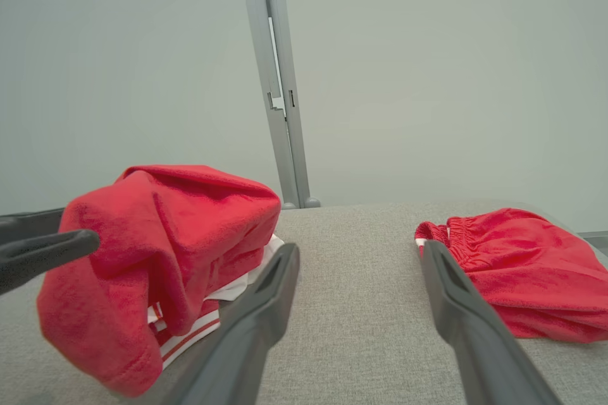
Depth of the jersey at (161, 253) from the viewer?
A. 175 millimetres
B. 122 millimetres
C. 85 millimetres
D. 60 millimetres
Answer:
A
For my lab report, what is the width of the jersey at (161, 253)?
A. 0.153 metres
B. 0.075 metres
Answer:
A
